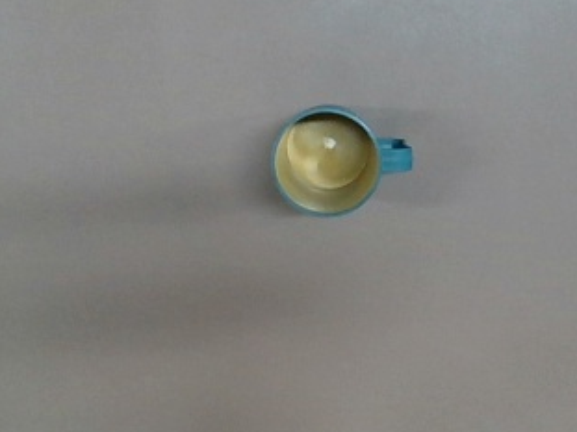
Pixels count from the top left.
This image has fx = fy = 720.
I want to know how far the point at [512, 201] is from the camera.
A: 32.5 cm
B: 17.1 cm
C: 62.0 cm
C
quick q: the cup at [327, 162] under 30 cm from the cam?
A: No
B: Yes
A
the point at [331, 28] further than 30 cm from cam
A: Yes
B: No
A
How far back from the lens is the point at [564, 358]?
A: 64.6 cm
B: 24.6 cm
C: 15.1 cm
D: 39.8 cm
A
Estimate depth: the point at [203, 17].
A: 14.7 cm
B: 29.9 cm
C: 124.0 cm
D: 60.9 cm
D
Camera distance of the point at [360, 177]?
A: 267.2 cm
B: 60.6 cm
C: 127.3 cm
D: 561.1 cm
B
